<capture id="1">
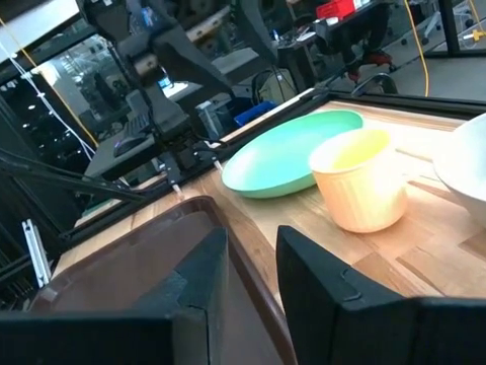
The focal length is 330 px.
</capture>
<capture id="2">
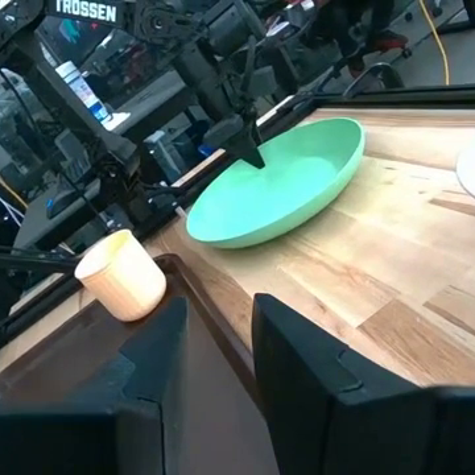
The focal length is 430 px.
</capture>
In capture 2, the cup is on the left.
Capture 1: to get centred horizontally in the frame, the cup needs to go left.
